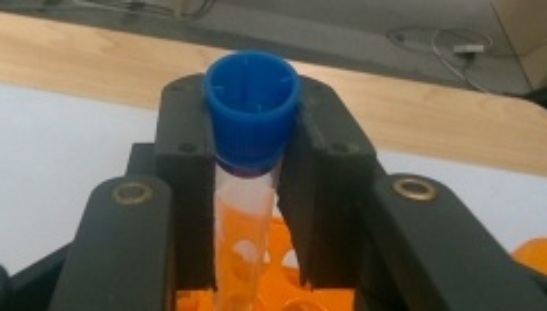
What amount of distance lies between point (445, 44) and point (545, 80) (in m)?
0.312

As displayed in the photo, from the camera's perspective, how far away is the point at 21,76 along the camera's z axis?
0.312 m

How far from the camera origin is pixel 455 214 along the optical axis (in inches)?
2.81

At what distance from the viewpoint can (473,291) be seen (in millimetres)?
57

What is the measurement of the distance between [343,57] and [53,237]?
1.415 metres

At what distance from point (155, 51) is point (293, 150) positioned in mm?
295

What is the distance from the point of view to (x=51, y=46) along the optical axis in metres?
0.339

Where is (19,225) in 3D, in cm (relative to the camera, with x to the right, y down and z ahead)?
(-11.8, 3.3, 21.9)

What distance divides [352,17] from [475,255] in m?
1.771

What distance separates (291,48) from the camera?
1533 millimetres

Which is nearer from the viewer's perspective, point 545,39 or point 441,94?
point 441,94

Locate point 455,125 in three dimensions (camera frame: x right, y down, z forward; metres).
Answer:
(0.126, -0.022, 0.366)

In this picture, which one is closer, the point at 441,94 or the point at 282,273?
the point at 282,273

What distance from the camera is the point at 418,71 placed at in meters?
1.584

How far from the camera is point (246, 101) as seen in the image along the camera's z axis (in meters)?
0.097

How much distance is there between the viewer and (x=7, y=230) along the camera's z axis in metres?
0.217

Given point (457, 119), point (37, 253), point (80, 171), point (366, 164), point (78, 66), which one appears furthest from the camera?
point (457, 119)

